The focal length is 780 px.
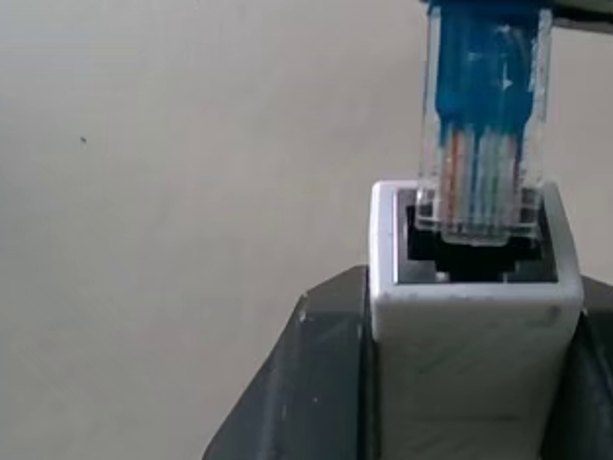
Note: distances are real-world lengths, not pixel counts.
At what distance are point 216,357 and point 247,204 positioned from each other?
0.028m

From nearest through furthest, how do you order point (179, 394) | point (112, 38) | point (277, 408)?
point (277, 408), point (179, 394), point (112, 38)

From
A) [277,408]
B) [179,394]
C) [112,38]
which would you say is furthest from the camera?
[112,38]

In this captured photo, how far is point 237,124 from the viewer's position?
0.468 ft

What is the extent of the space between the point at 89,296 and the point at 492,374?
71 millimetres

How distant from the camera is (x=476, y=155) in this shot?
0.071m

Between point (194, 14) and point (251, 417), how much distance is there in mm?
112

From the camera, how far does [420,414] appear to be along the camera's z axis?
3.19 inches

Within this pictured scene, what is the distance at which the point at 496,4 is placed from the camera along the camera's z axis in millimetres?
71

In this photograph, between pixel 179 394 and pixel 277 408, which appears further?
pixel 179 394

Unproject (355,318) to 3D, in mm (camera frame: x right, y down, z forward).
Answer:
(5, 9, 75)

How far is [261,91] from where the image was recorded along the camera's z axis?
0.481ft

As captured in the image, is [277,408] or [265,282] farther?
[265,282]

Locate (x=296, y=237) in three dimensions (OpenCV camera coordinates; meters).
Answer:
(-0.001, 0.001, 0.127)

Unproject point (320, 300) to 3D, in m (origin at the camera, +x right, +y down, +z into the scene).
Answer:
(0.002, 0.007, 0.079)

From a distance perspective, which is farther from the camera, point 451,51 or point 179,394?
point 179,394

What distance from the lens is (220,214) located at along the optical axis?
13.1 centimetres

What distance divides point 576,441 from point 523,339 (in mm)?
11

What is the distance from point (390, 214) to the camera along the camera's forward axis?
3.13 inches

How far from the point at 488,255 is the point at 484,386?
0.55 inches

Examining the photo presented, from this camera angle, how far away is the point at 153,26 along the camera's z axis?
159mm

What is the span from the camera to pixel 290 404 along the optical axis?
0.216 ft

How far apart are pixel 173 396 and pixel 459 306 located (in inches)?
2.17
